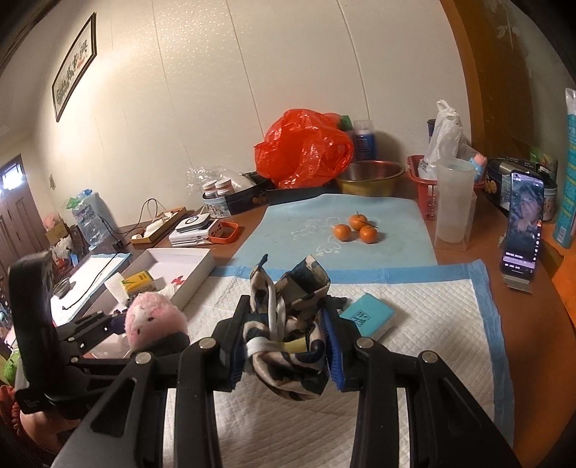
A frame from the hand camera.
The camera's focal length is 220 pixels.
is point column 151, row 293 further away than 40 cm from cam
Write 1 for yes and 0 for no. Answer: 0
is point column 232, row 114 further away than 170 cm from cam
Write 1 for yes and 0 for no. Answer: 0
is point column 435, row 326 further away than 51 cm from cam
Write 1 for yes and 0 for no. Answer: 0
